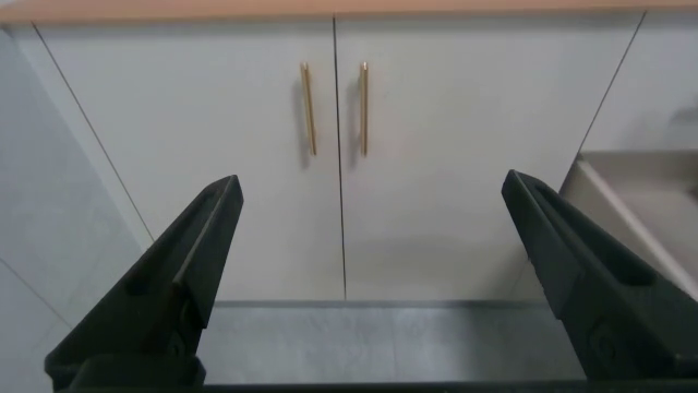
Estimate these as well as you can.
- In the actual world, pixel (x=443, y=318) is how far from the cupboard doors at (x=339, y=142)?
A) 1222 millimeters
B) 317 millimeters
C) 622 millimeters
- C) 622 millimeters
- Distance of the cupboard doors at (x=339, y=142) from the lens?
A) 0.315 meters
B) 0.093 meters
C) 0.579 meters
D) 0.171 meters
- C) 0.579 meters
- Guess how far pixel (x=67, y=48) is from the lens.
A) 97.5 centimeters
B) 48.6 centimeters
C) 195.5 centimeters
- B) 48.6 centimeters
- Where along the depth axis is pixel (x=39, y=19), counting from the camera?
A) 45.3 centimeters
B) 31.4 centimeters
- A) 45.3 centimeters
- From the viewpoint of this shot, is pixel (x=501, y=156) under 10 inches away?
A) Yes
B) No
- B) No
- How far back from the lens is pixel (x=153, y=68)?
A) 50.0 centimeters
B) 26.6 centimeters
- A) 50.0 centimeters
